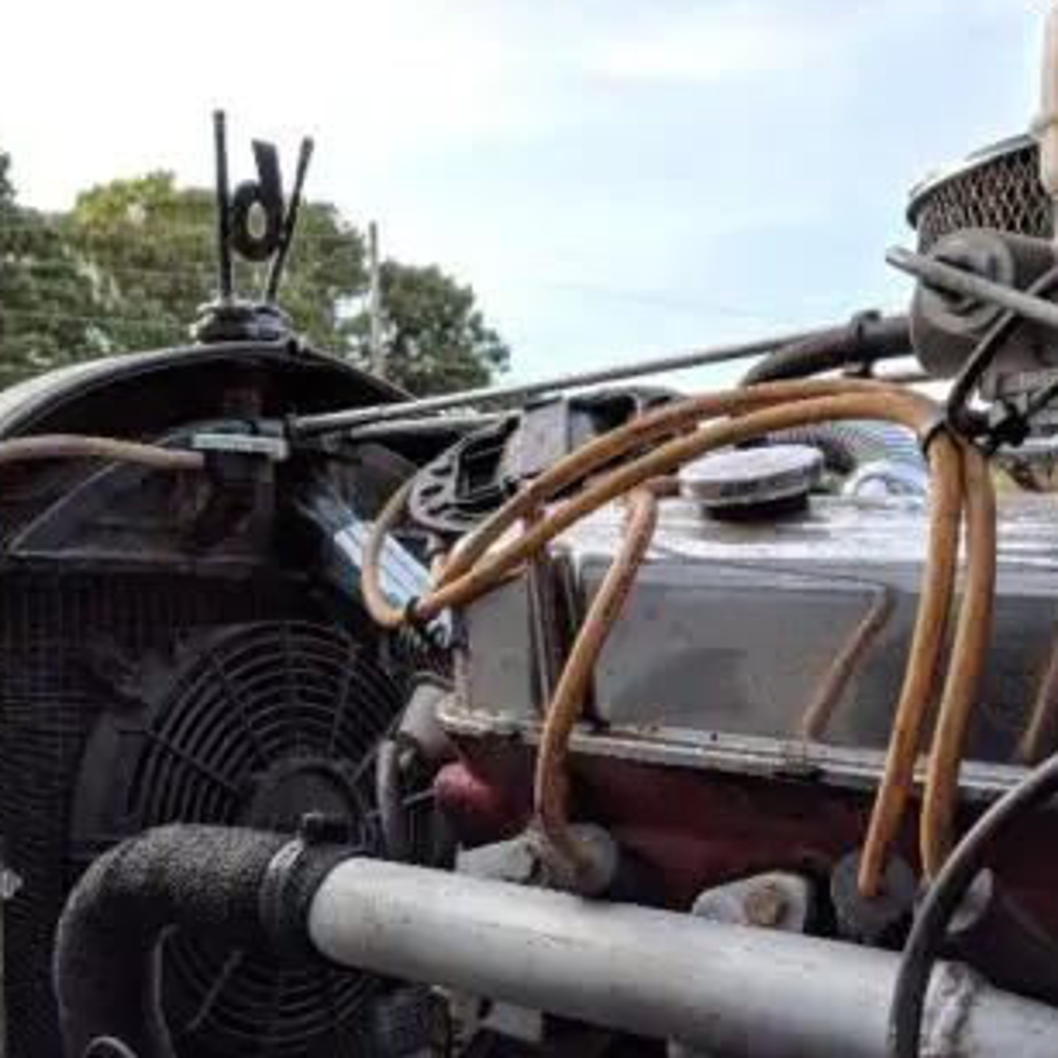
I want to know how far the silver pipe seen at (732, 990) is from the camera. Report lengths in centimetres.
approximately 122.6 centimetres
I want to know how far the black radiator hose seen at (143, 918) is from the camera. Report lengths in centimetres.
approximately 162.3 centimetres
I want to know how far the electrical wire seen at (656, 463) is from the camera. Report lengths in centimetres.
approximately 131.7 centimetres
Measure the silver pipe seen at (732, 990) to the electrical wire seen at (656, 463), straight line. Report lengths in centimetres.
approximately 23.5 centimetres
